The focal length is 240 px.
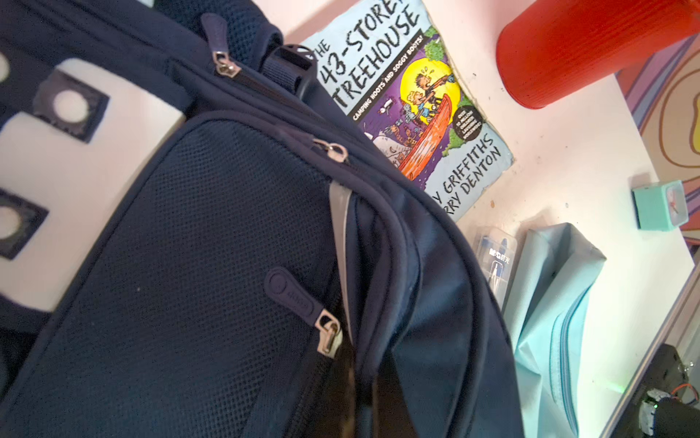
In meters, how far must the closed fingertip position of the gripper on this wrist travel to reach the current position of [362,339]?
0.017

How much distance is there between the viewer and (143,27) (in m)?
0.125

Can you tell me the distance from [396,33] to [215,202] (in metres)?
0.203

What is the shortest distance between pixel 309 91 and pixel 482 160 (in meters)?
0.178

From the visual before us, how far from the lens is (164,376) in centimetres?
12.3

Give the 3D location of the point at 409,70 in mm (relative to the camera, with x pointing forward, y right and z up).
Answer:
(221, 53, 122)

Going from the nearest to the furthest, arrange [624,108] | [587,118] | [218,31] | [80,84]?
1. [80,84]
2. [218,31]
3. [587,118]
4. [624,108]

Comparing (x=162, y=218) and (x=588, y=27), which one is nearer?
(x=162, y=218)

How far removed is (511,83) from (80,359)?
1.375 feet

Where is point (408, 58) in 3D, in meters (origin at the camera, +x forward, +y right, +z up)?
(0.220, 0.052, 0.132)

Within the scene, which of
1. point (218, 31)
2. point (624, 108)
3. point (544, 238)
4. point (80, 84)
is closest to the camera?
point (80, 84)

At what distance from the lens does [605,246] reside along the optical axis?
338mm

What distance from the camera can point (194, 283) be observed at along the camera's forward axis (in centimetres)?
12.6

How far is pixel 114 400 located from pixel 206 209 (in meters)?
0.098

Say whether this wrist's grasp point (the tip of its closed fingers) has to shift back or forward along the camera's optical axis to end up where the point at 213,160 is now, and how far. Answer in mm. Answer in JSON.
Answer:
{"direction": "forward", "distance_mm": 32}

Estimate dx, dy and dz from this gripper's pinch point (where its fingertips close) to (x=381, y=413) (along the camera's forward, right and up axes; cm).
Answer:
(-3.4, 0.7, 0.4)

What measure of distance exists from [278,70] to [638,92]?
58.2 centimetres

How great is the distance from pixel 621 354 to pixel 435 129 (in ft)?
1.321

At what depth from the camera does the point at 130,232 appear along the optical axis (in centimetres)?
12.2

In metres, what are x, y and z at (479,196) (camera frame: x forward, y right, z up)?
(0.237, 0.125, 0.017)

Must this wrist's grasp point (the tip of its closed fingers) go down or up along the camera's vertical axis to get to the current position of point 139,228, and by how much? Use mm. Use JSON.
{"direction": "up", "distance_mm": 44}

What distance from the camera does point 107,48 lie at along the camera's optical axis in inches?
4.72

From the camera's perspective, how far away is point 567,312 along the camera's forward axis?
10.72 inches

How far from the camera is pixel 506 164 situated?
0.242 metres

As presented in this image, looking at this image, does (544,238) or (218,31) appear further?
(544,238)

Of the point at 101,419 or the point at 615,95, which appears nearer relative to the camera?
the point at 101,419

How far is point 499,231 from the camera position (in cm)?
25.8
